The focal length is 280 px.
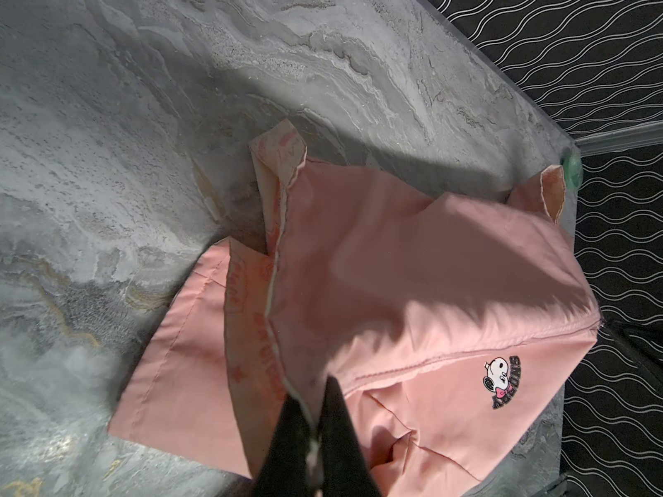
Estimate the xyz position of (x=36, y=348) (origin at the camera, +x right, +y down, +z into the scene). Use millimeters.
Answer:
(-190, 60, 169)

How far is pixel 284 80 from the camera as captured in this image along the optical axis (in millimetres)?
259

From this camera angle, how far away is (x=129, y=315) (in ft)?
0.65

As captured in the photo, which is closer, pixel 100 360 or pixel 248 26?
pixel 100 360

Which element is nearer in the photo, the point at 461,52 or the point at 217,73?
the point at 217,73

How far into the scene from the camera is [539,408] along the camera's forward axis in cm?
30.3

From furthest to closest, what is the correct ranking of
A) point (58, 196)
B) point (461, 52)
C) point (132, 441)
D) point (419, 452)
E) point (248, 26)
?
1. point (461, 52)
2. point (419, 452)
3. point (248, 26)
4. point (132, 441)
5. point (58, 196)

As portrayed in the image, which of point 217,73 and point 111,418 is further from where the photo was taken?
point 217,73

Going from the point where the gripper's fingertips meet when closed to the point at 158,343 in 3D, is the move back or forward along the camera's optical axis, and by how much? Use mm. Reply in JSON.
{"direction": "forward", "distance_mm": 110}

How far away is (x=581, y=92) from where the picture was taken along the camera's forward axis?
21.96 inches

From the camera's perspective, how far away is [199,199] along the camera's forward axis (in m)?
0.22

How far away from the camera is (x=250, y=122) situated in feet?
0.80

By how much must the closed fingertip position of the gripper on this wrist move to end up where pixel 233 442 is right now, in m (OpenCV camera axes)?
(-0.075, 0.101, 0.132)

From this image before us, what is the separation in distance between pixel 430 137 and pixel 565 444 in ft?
2.50

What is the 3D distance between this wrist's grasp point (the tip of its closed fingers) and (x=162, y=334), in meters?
0.17

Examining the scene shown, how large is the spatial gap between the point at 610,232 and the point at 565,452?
0.49m

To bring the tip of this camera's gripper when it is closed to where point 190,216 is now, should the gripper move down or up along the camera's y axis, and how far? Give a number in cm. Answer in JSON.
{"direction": "up", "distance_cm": 7.2}

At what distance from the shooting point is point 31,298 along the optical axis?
0.17 meters

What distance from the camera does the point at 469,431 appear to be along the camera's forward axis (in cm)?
28.7

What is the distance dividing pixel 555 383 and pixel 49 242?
46.2 centimetres

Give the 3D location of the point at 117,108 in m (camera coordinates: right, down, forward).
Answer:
(-0.154, -0.094, 0.188)

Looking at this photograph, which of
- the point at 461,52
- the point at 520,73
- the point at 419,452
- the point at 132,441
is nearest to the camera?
the point at 132,441

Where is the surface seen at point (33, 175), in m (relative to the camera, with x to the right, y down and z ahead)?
(-0.191, -0.044, 0.165)

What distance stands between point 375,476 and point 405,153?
32.9cm

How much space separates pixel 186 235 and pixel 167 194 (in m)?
0.03

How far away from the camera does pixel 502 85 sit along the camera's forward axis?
1.600 ft

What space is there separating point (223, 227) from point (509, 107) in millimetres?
540
